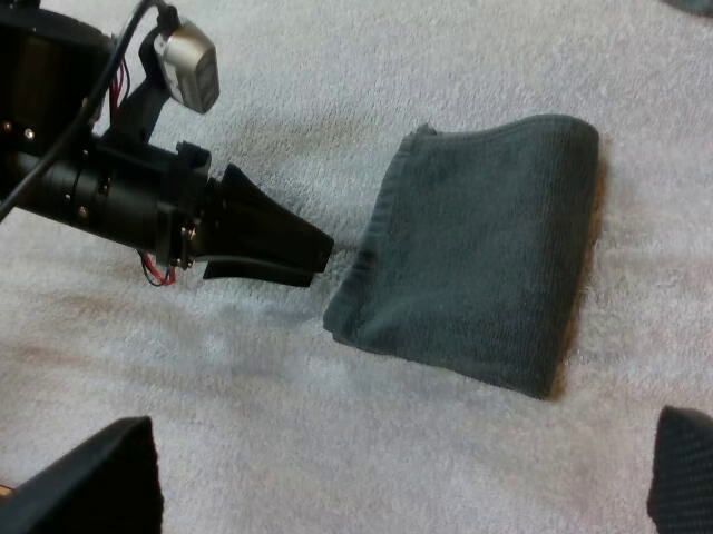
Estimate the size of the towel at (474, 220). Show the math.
Real size ≈ 14.5 cm
Edge pixels: (434, 365), (500, 127)
Size in the image = sqrt((500 - 434)^2 + (365 - 127)^2) = 247 px
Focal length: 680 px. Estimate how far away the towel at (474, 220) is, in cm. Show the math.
Distance = focal length * real size / size in the image = 680 * 14.5 / 247 = 39.9 cm
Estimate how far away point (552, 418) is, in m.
0.337
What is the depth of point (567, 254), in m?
0.344
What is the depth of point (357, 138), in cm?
45.8
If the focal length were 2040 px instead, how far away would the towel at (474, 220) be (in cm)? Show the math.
Distance = focal length * real size / size in the image = 2040 * 14.5 / 247 = 119.8 cm
